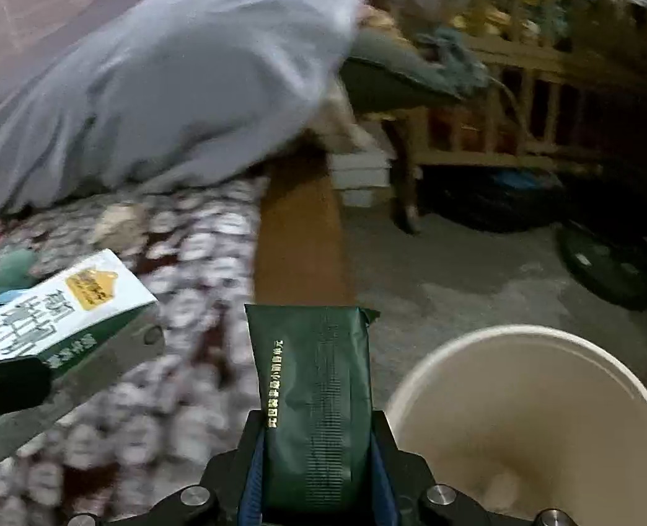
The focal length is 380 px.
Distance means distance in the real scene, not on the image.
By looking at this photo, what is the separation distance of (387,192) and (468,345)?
807 millimetres

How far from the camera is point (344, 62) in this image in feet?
1.153

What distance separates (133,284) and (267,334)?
0.063 m

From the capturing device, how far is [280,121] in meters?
0.318

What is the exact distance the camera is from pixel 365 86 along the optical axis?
0.376m

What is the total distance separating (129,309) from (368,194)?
980 mm

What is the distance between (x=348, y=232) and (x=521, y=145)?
0.531m

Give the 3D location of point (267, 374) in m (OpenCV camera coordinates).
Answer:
(-0.017, 0.033, 0.109)

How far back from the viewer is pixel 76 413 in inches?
7.30

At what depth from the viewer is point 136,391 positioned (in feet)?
0.639

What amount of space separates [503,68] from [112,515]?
3.303 feet

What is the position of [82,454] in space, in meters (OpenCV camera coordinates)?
(-0.137, 0.103, 0.164)

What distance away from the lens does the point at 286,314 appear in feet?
0.406

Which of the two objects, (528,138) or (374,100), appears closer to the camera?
(374,100)

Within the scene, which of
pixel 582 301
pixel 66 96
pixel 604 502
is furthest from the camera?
pixel 582 301

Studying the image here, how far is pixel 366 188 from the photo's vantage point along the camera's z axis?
1.055 meters

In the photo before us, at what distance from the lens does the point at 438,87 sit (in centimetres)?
40.7

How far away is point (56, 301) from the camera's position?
12.5 cm

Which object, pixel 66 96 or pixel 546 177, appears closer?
pixel 66 96

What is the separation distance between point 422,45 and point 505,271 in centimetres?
57.5

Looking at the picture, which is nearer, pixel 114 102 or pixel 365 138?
pixel 114 102

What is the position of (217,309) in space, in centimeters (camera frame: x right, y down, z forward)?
(-6.7, 2.8, 23.4)

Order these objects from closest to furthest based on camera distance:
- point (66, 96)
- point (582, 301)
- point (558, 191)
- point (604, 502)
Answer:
point (604, 502), point (66, 96), point (582, 301), point (558, 191)
